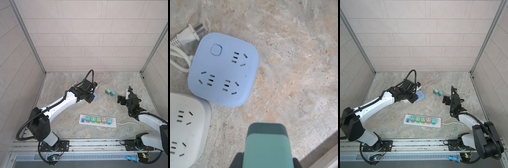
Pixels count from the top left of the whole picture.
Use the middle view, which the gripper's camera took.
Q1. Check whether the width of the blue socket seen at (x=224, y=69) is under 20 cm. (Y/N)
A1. Y

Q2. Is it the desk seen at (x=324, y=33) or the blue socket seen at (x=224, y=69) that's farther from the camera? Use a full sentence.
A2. Comparing the desk seen at (x=324, y=33) with the blue socket seen at (x=224, y=69), the object at greater depth is the desk.

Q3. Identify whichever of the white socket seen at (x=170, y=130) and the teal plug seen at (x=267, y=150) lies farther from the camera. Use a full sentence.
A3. Comparing how far the white socket seen at (x=170, y=130) and the teal plug seen at (x=267, y=150) are from the camera, the farther is the white socket.

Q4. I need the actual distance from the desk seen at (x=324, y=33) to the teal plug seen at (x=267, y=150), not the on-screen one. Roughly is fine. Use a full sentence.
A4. The actual distance between the desk seen at (x=324, y=33) and the teal plug seen at (x=267, y=150) is close to 24 cm.

